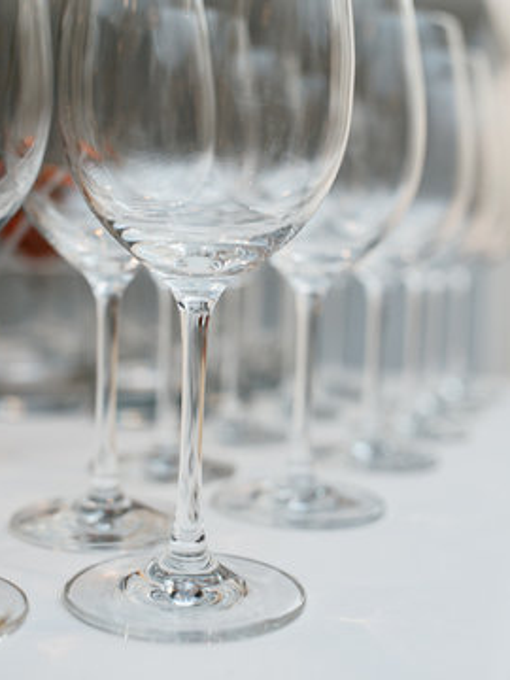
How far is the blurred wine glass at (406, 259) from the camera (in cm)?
70.8
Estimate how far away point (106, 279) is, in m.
0.469
